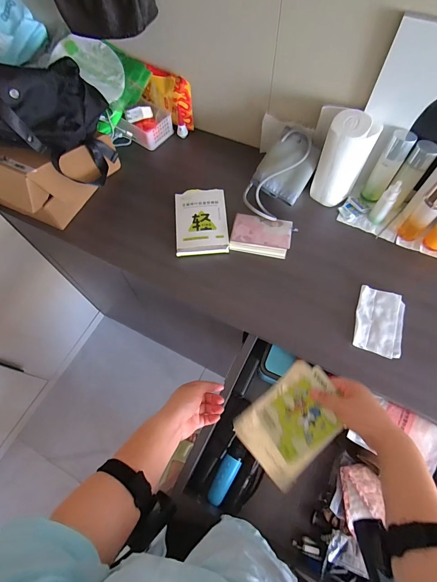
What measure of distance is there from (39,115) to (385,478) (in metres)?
0.85

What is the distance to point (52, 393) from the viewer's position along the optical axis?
52.11 inches

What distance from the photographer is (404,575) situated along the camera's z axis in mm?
314

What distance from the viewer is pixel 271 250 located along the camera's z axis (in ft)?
2.29

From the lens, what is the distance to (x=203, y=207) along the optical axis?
2.426 feet

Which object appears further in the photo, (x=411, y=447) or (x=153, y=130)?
(x=153, y=130)

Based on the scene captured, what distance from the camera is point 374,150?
0.66 m

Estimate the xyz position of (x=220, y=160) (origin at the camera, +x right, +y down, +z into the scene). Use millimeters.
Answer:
(6, -380, 891)

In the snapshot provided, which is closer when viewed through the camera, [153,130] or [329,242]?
[329,242]

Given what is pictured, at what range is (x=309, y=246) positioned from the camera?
0.72 metres

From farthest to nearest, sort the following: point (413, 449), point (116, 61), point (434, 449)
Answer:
point (116, 61) > point (434, 449) > point (413, 449)

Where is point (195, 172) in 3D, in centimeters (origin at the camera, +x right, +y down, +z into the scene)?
(-6.8, -34.6, 89.9)

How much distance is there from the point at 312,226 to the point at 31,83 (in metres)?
0.65

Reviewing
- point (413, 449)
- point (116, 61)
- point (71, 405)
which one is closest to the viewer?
point (413, 449)

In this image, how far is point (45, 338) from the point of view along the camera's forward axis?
114.7 centimetres

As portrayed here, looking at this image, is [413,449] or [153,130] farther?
[153,130]

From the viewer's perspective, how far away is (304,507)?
0.59 metres

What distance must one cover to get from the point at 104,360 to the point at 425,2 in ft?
6.88

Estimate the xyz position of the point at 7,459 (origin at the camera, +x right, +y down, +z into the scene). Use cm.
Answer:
(-83.7, 67.0, 121.8)

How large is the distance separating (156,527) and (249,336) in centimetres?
35.8

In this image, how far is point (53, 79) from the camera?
0.61 meters

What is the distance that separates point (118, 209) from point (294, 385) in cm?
66.4

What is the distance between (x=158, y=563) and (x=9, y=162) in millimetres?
738
